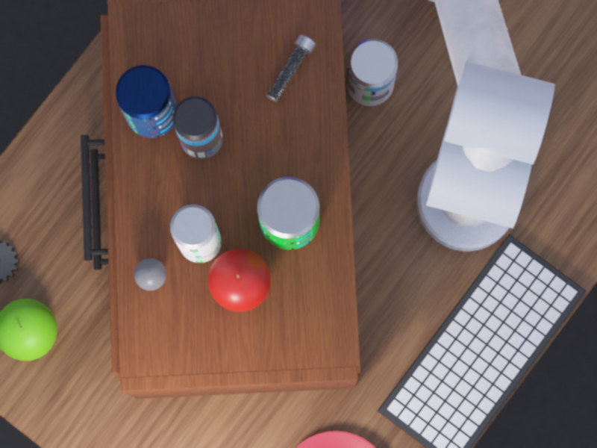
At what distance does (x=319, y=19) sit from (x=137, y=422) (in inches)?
23.48

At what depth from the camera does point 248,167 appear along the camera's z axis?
2147mm

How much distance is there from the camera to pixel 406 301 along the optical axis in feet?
7.634

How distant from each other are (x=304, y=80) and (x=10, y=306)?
0.500m

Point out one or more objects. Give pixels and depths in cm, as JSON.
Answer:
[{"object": "can", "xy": [372, 72], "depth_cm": 225.0}]

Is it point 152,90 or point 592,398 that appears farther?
point 592,398

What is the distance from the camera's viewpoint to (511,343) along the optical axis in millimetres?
2300

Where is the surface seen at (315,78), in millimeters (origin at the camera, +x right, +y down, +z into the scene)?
(21, -184, 2164)

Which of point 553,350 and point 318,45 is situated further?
point 553,350

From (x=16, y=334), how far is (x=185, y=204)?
306 mm

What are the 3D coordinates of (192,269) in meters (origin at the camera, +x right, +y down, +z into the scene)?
(-0.132, 0.057, 2.129)

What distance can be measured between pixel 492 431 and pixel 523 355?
0.832 meters

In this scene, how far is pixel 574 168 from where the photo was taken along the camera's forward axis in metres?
2.352

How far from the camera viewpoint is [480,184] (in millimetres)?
2101

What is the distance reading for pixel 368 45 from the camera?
2256 mm

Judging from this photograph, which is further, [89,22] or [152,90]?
[89,22]

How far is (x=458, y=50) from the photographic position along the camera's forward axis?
84.24 inches

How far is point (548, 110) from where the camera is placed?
2.049 m
